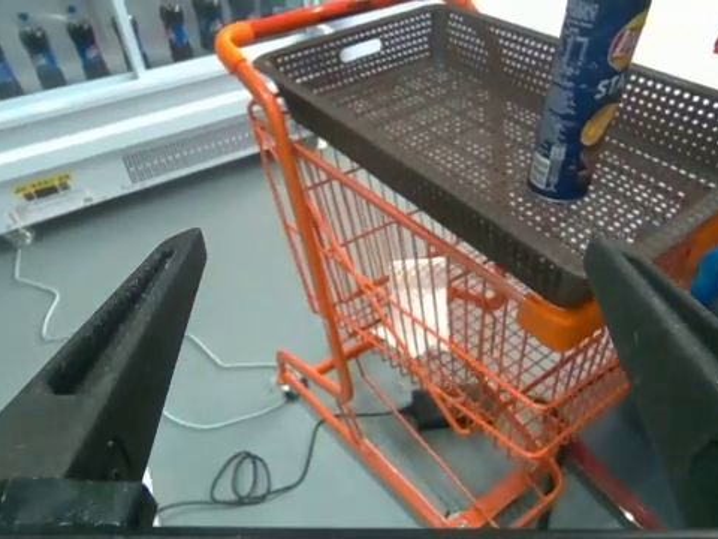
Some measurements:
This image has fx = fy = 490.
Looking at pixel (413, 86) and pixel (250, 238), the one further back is pixel (250, 238).
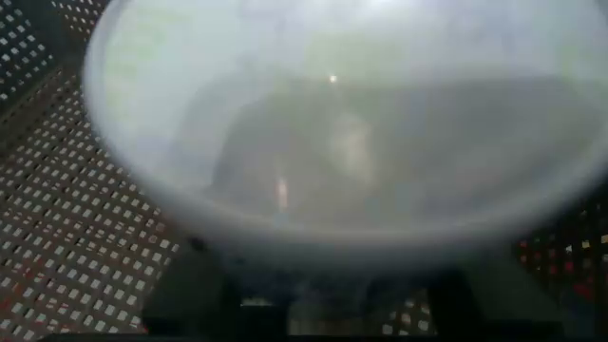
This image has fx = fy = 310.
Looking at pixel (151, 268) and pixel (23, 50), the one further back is pixel (23, 50).
